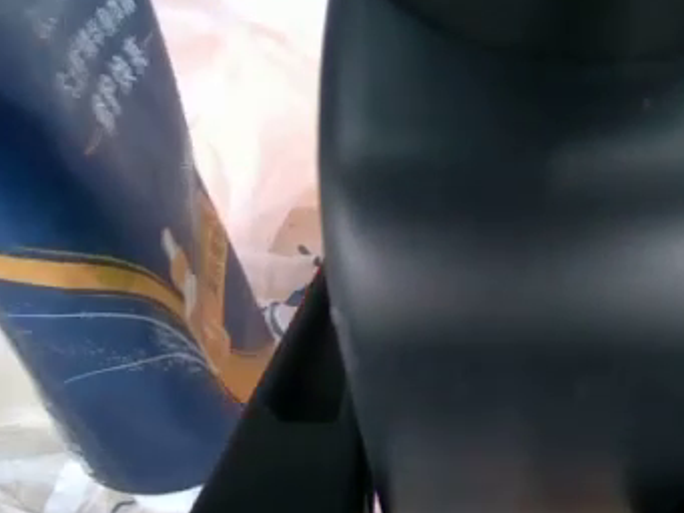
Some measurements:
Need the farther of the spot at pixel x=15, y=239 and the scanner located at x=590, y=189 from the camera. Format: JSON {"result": "spot at pixel x=15, y=239"}
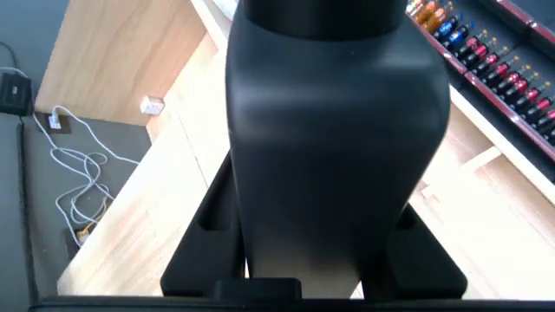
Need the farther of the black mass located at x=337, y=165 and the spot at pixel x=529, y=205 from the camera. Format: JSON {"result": "spot at pixel x=529, y=205"}
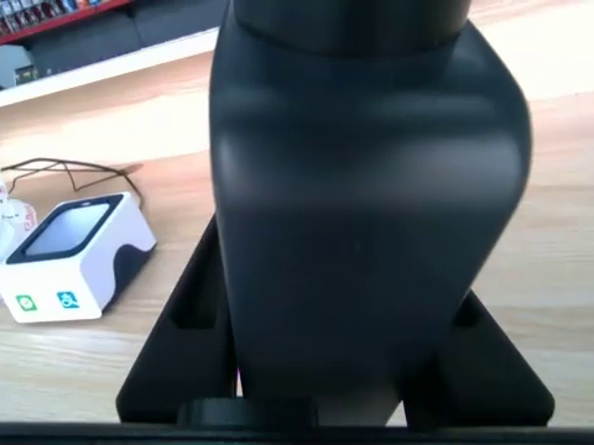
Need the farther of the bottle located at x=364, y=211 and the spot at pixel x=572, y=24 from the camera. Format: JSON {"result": "spot at pixel x=572, y=24"}
